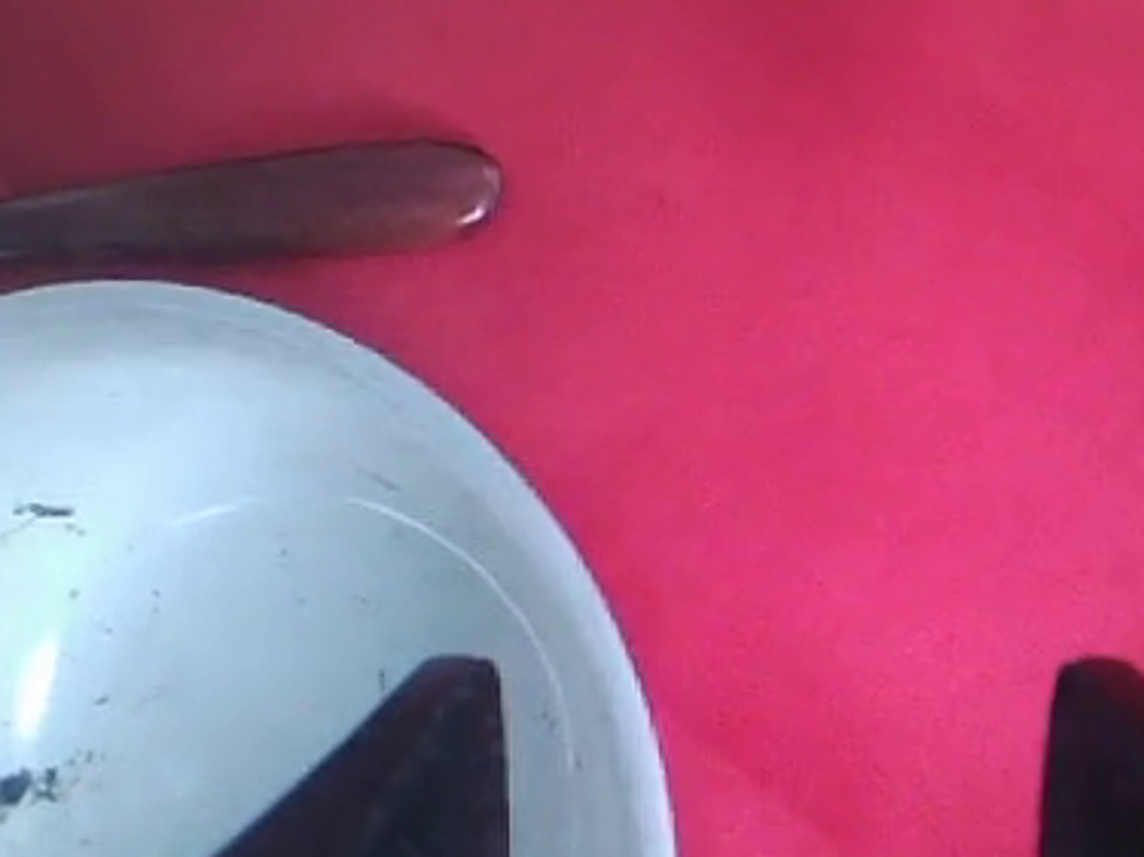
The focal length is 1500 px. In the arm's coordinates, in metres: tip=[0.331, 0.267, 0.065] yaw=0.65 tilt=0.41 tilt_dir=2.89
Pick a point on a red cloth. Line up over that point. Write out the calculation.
Red cloth: at (1069, 227)
Going straight down, the gripper lands at: (925, 588)
Offset right in the picture: about 0.017 m
Offset up in the picture: about 0.047 m
Picture right, in the arm's axes = (cos(yaw), sin(yaw)) = (cos(0.65), sin(0.65)) = (0.796, 0.605)
Picture up, in the arm's axes = (-sin(yaw), cos(yaw)) = (-0.605, 0.796)
Move = offset right * picture right + offset up * picture up = 0.017 * (0.796, 0.605) + 0.047 * (-0.605, 0.796) = (-0.015, 0.048) m
New position = tip + move = (0.331, 0.267) + (-0.015, 0.048) = (0.316, 0.315) m
Distance to move = sqrt((-0.015)^2 + 0.048^2) = 0.050 m
Already lined up (within 0.02 m)? 0.050 >= 0.02, so no
